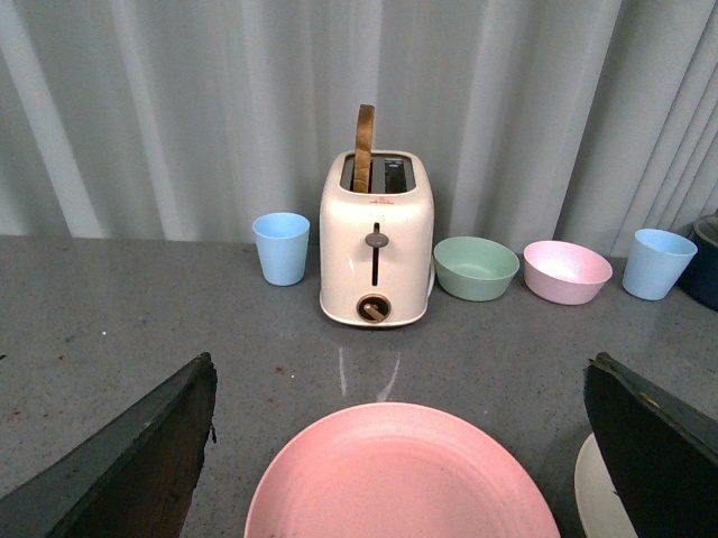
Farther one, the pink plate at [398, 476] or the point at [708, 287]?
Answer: the point at [708, 287]
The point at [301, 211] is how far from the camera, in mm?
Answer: 732 mm
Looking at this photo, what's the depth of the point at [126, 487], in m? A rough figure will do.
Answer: 0.07 m
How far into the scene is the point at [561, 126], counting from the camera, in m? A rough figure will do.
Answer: 0.60 m
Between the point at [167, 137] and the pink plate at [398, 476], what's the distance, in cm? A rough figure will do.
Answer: 55 cm
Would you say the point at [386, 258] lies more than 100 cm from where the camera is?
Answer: no
